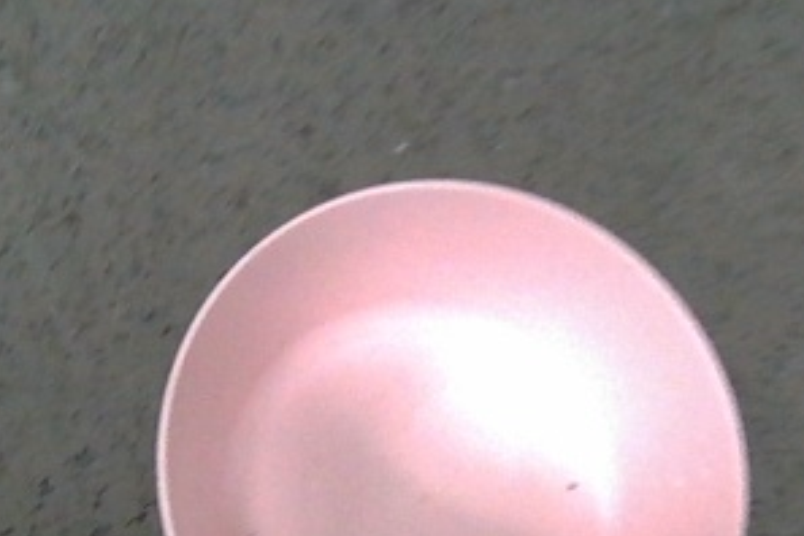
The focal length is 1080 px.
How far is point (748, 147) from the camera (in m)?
0.313
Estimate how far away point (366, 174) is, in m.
0.282
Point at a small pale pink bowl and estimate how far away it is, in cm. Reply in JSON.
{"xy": [458, 469], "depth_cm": 26.4}
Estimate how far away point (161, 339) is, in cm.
25.7
